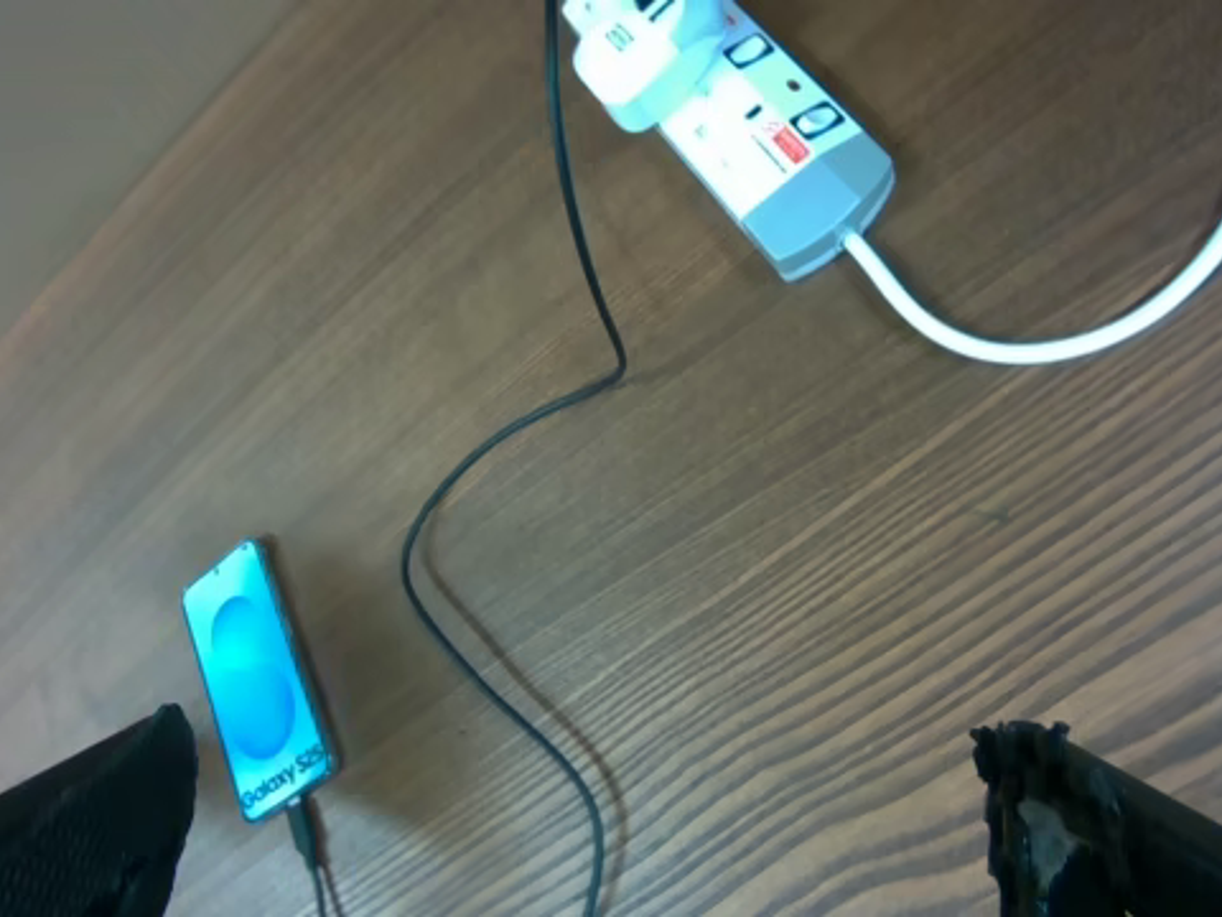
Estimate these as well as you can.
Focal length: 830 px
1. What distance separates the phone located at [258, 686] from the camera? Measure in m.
Maybe 0.456 m.
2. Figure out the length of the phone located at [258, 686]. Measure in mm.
Estimated 143 mm.
